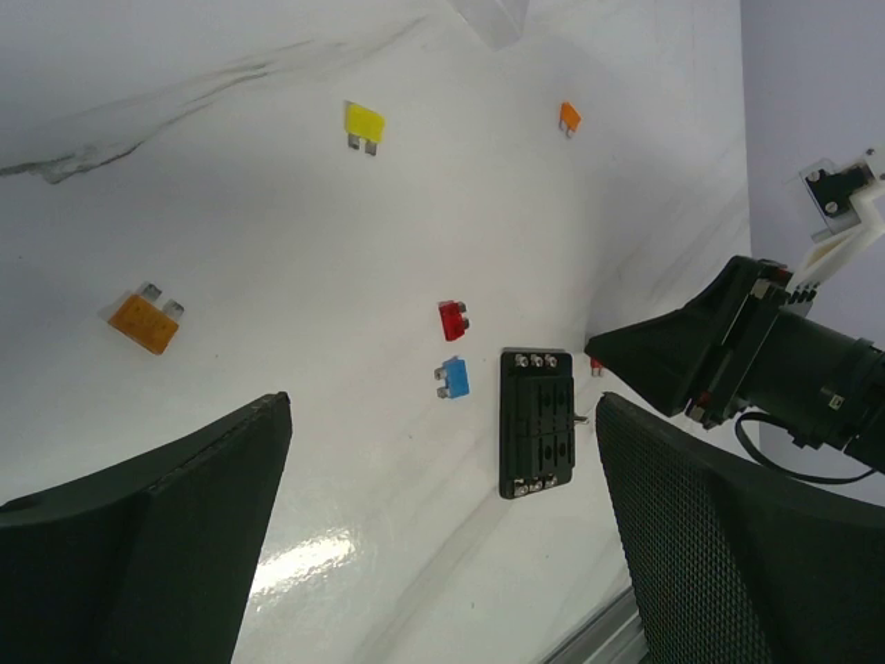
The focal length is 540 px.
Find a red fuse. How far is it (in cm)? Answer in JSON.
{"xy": [457, 324], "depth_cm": 28.7}
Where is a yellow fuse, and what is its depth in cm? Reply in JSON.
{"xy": [364, 123], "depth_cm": 24.9}
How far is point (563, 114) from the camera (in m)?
0.37
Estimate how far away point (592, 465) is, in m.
0.39
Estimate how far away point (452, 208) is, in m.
0.29
